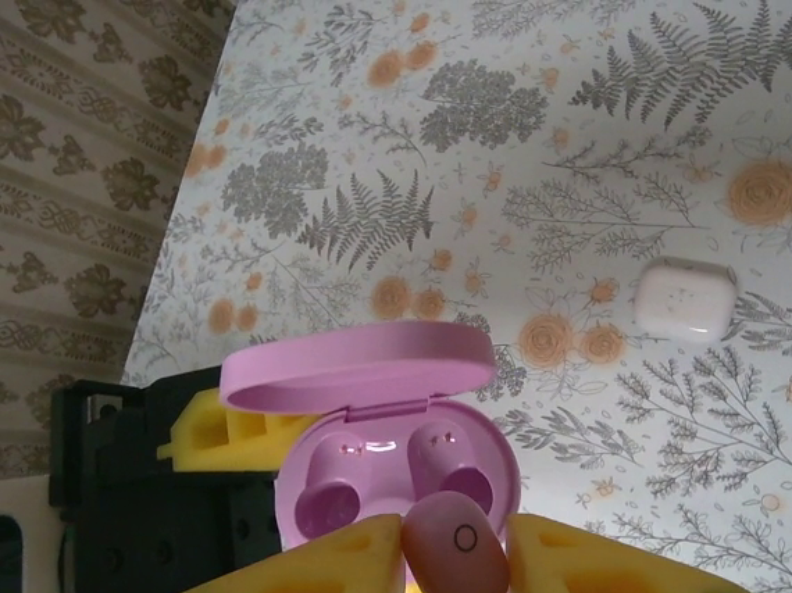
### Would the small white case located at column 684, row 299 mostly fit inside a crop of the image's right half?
yes

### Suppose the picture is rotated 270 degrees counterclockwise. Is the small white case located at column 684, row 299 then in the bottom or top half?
bottom

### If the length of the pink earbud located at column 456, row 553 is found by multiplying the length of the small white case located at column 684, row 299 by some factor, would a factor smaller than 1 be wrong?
no

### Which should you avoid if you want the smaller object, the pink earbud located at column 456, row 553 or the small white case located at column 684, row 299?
the small white case

